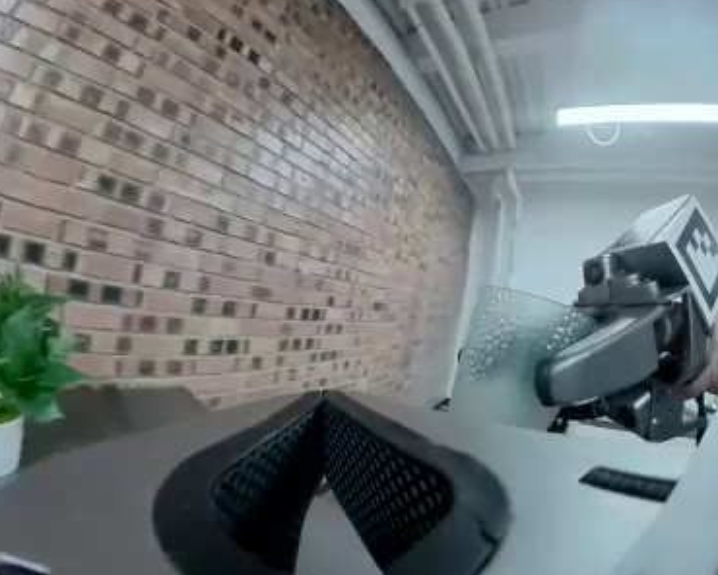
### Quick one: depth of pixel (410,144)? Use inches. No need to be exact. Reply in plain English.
Pixel (410,144) lies at roughly 65 inches from the camera.

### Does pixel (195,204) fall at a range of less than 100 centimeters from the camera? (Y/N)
Y

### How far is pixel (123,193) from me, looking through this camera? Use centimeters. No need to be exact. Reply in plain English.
In this image, the depth of pixel (123,193) is roughly 51 centimeters.

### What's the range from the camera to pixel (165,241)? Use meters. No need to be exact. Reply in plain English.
Measured from the camera, pixel (165,241) is 0.62 meters away.

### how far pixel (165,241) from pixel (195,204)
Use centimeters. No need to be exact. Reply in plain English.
The real-world distance between pixel (165,241) and pixel (195,204) is approximately 12 centimeters.

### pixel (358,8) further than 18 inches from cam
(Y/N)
Y

